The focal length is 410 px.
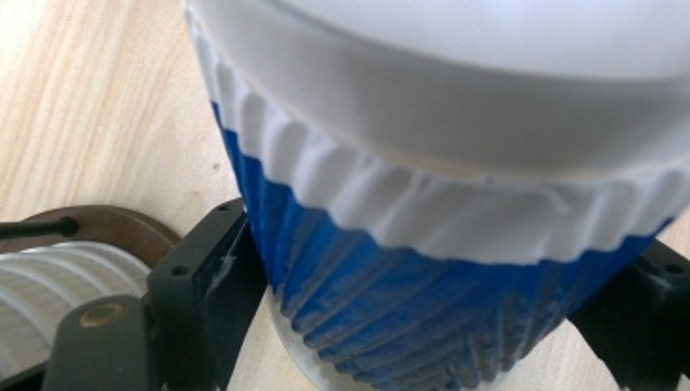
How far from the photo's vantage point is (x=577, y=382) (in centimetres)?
18.5

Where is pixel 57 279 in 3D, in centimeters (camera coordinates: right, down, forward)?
(-9.1, 2.7, 13.5)

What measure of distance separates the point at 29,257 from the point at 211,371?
11.0 cm

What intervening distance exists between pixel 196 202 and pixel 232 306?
12.1 cm

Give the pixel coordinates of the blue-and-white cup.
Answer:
(457, 251)

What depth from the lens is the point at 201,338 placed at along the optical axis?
2.75 inches

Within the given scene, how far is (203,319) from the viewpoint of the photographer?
69 mm

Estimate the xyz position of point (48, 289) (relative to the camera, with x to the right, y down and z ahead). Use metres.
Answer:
(-0.090, 0.028, 0.129)

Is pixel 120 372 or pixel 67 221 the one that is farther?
pixel 67 221

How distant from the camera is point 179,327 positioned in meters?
0.068

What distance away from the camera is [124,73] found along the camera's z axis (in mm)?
191

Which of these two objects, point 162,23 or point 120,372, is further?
point 162,23

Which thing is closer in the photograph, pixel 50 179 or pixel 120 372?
pixel 120 372

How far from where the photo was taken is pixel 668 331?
2.31 inches

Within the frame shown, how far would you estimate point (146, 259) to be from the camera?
178mm

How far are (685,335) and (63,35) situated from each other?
0.242 meters

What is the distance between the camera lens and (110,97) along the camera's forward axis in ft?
0.628
